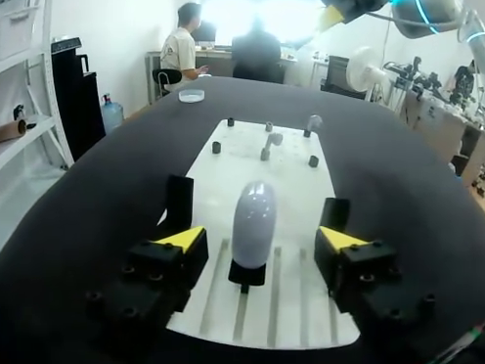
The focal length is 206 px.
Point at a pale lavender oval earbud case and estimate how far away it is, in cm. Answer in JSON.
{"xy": [253, 224], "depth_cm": 10.2}
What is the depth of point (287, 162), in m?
0.248
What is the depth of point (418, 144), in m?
0.386
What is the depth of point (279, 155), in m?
0.261
